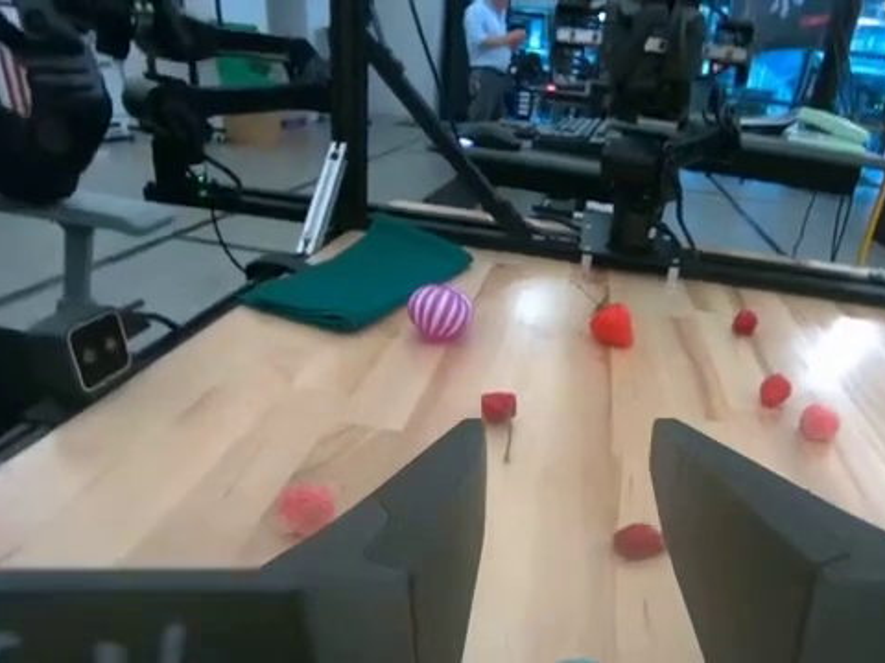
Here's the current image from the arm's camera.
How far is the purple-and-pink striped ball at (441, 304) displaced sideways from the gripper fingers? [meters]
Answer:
0.077 m left
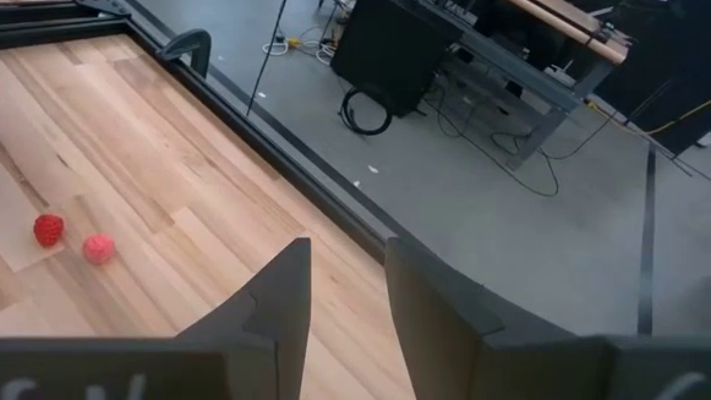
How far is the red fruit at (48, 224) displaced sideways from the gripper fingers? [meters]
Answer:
0.246 m left
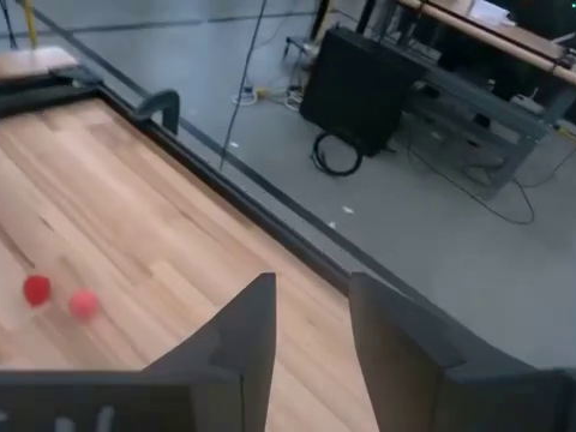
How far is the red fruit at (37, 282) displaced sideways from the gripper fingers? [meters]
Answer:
0.240 m left
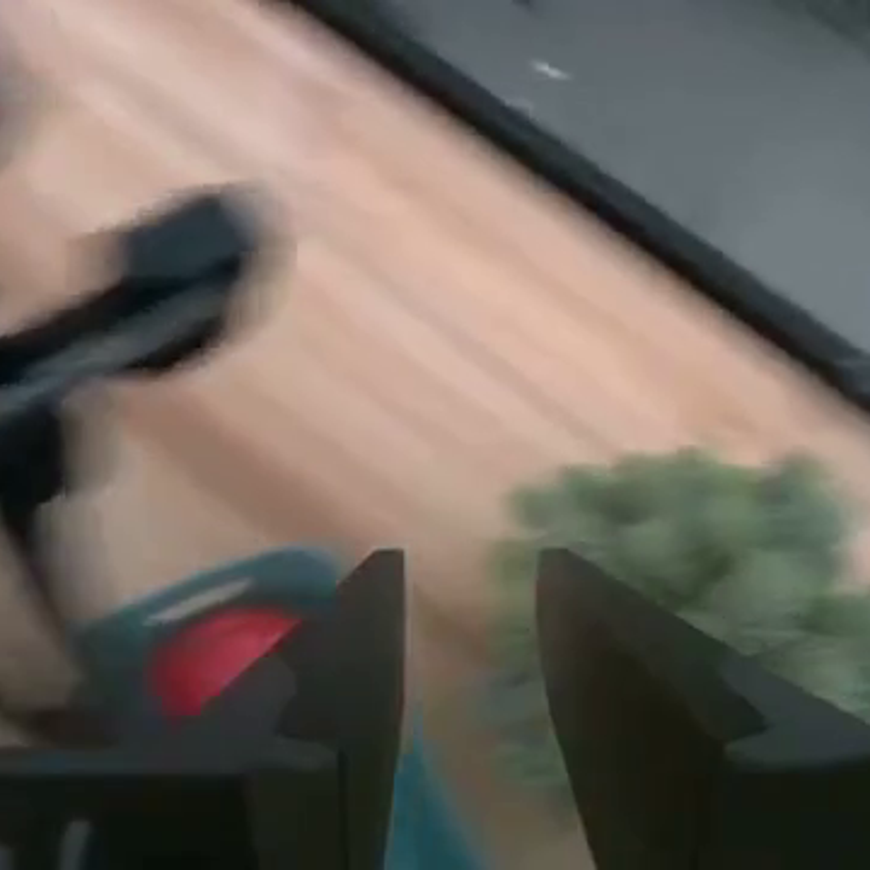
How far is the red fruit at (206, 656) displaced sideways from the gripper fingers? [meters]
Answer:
0.079 m left
